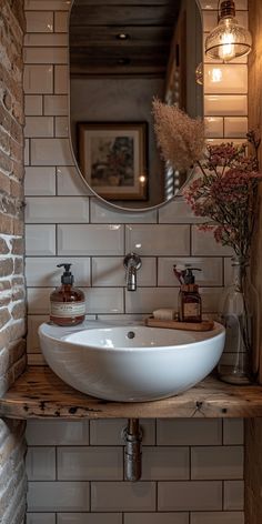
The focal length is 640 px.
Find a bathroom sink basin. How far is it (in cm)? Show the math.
Location: (130, 360)
Endpoints: (43, 353), (217, 362)
Size in pixels = √((217 - 43)² + (362 - 353)²) = 174 px
Physical size ≈ 35.6 cm
Depth = focal length · physical size / size in pixels = 640 · 35.6 / 174 = 130.9 cm
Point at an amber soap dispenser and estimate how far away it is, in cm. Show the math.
Location: (67, 301)
Endpoints: (66, 263), (67, 324)
Size in pixels = √((67 - 66)² + (324 - 263)²) = 61 px
Physical size ≈ 14.7 cm
Depth = focal length · physical size / size in pixels = 640 · 14.7 / 61 = 154.2 cm
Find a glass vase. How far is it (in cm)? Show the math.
Location: (240, 328)
Endpoints: (239, 384), (241, 258)
Size in pixels = √((241 - 239)² + (384 - 258)²) = 126 px
Physical size ≈ 30.1 cm
Depth = focal length · physical size / size in pixels = 640 · 30.1 / 126 = 152.9 cm
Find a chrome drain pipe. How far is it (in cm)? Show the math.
Location: (132, 451)
Endpoints: (132, 419), (132, 481)
Size in pixels = 481 - 419 = 62 px
Physical size ≈ 14.8 cm
Depth = focal length · physical size / size in pixels = 640 · 14.8 / 62 = 152.8 cm
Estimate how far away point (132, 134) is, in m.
1.639
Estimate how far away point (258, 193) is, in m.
1.512
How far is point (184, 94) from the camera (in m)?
1.626
